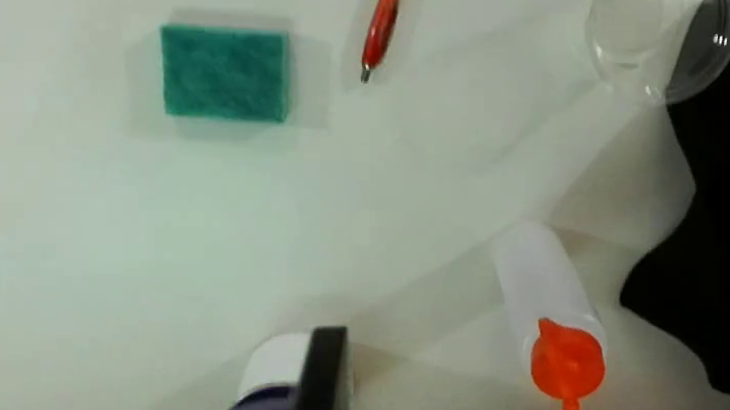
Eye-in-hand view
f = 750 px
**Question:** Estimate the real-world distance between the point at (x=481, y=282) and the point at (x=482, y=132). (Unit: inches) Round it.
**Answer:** 5 in

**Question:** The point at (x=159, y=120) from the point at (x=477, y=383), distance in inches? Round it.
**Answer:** 13 in

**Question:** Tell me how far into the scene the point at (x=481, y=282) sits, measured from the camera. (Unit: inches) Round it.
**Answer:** 23 in

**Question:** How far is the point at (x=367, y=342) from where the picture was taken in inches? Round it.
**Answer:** 24 in

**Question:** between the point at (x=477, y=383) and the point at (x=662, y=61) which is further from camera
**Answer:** the point at (x=477, y=383)

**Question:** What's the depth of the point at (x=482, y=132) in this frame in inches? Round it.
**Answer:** 22 in

